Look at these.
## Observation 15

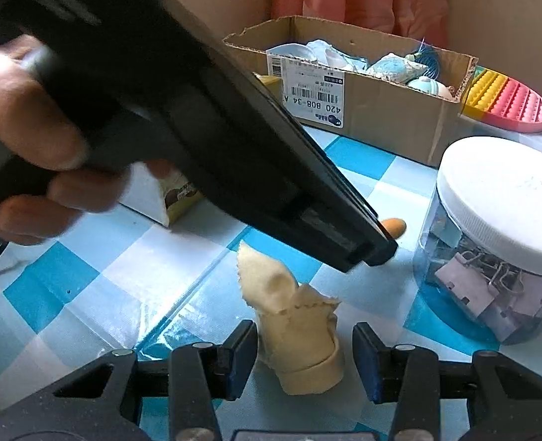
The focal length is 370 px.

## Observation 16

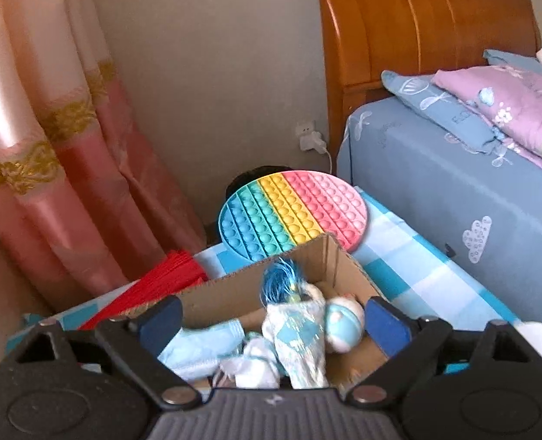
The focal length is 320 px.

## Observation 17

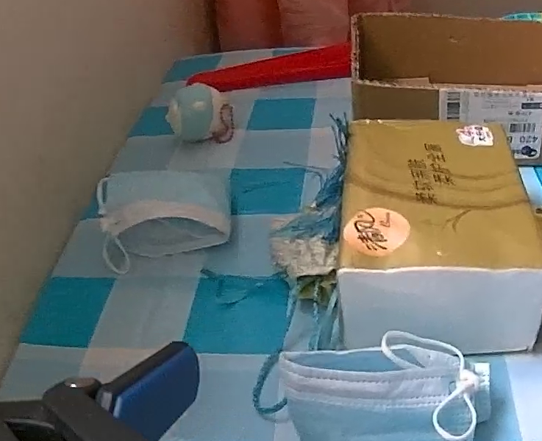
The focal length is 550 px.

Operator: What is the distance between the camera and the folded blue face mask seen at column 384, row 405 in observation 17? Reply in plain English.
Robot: About 19.9 cm from the camera.
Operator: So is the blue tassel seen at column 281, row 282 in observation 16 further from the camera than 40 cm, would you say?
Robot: No
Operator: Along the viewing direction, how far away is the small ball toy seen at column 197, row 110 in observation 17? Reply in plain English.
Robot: Its depth is about 42.1 cm.
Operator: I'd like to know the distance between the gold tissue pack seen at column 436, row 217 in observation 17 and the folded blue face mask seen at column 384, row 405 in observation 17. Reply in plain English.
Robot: Around 9.1 cm.
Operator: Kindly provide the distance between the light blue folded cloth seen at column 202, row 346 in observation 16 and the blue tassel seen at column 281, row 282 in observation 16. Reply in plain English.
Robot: The distance is about 8.9 cm.
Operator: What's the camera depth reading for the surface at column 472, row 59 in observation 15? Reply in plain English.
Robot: Around 31.1 cm.
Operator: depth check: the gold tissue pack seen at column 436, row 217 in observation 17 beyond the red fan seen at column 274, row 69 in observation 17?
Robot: No
